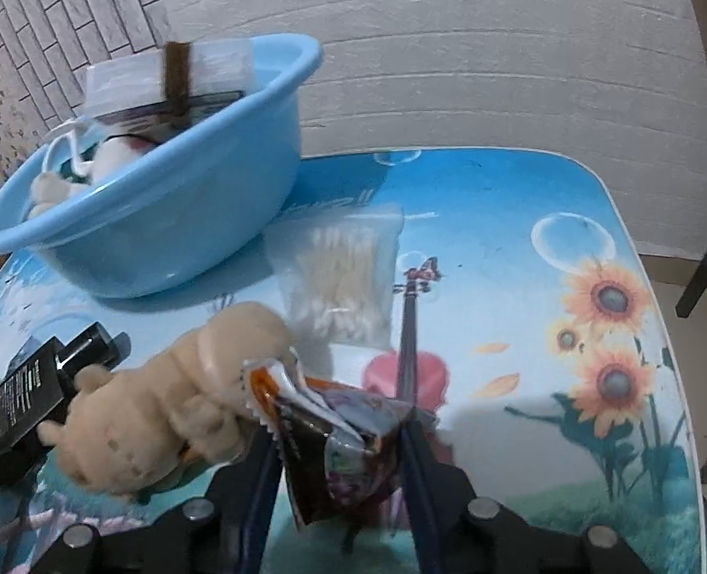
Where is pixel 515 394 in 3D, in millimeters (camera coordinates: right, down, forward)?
(65, 41, 150)

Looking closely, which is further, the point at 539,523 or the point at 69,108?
the point at 69,108

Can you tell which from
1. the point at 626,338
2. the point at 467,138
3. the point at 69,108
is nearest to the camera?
the point at 626,338

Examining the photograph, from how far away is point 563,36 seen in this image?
19.62 inches

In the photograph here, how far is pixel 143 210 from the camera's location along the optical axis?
6.60 inches

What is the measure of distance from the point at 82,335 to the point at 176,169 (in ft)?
0.365

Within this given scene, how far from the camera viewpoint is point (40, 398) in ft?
0.529

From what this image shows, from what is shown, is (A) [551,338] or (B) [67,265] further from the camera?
(B) [67,265]

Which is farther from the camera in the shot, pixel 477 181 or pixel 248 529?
pixel 477 181

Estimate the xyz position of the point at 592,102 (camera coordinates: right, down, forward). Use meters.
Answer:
(0.408, -0.326, 0.566)

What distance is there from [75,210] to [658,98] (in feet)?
2.604

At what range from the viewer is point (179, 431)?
0.126 meters

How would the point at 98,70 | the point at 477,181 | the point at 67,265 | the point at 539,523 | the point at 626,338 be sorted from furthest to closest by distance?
the point at 477,181 → the point at 67,265 → the point at 626,338 → the point at 98,70 → the point at 539,523

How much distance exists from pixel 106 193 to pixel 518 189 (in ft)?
0.732

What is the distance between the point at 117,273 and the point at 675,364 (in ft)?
0.918

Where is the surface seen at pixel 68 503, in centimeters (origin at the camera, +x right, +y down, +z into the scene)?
(-14.2, 10.3, 14.4)

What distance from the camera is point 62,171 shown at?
233 mm

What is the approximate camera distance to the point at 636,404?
13.3 centimetres

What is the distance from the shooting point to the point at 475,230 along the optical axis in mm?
218

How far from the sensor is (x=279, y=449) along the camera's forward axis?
0.333ft

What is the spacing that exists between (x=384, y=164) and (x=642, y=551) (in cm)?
26.8

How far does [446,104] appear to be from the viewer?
66.4 centimetres

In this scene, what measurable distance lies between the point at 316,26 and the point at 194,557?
73.8cm
